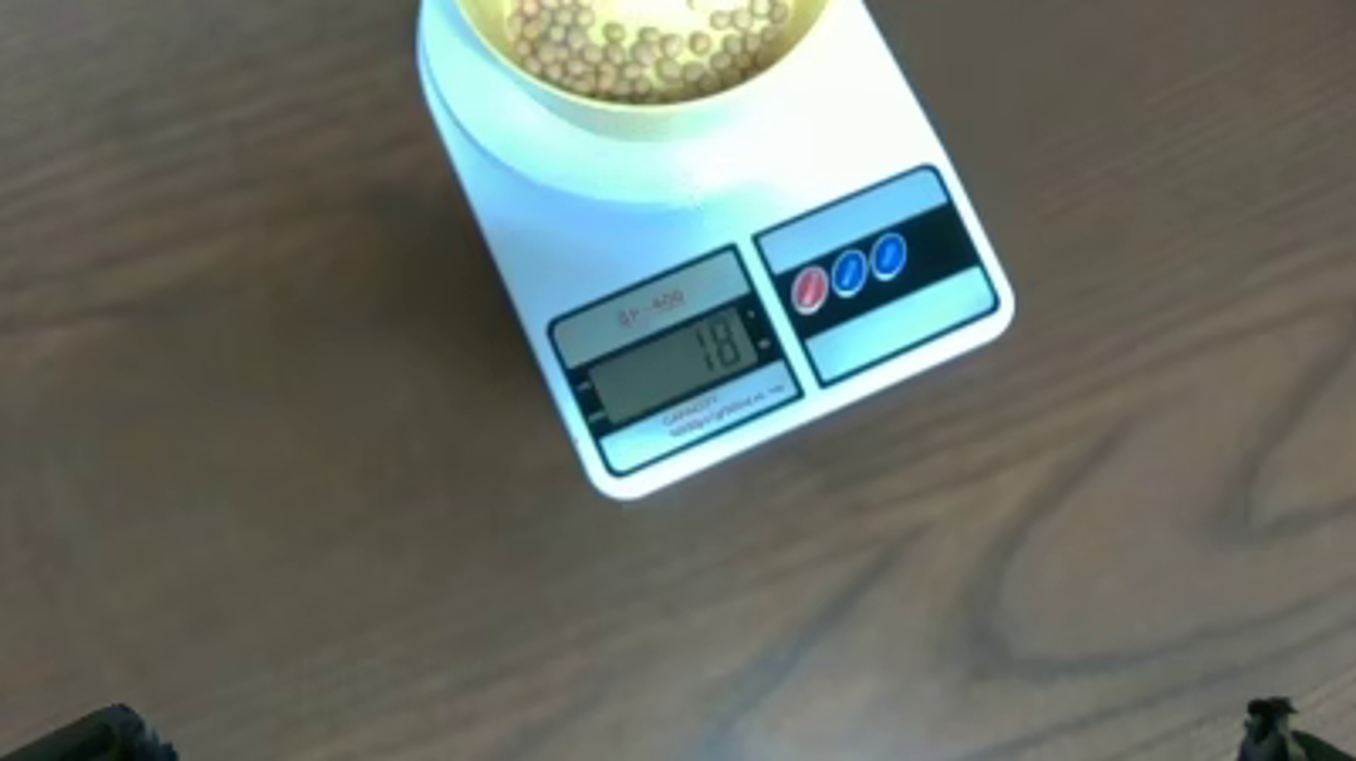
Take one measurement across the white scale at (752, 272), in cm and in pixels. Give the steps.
Physical size ≈ 14.9 cm
Opposite edges: (490, 248), (896, 70)
Size in the image = √((896 − 490)² + (248 − 70)²) = 443 px
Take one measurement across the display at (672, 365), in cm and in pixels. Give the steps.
Physical size ≈ 5.1 cm
Opposite edges: (601, 398), (746, 333)
Size in the image = √((746 − 601)² + (398 − 333)²) = 159 px
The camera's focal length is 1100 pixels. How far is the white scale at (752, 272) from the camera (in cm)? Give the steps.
Depth = focal length × physical size ÷ size in the image = 1100 × 14.9 ÷ 443 = 37.0 cm
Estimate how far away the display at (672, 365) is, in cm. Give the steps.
Depth = focal length × physical size ÷ size in the image = 1100 × 5.1 ÷ 159 = 35.3 cm
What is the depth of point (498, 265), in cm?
35.5
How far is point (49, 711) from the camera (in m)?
0.34
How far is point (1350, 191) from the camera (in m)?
0.39
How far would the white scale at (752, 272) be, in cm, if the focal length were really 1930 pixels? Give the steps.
Depth = focal length × physical size ÷ size in the image = 1930 × 14.9 ÷ 443 = 64.9 cm
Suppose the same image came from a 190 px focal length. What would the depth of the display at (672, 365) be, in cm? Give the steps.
Depth = focal length × physical size ÷ size in the image = 190 × 5.1 ÷ 159 = 6.1 cm
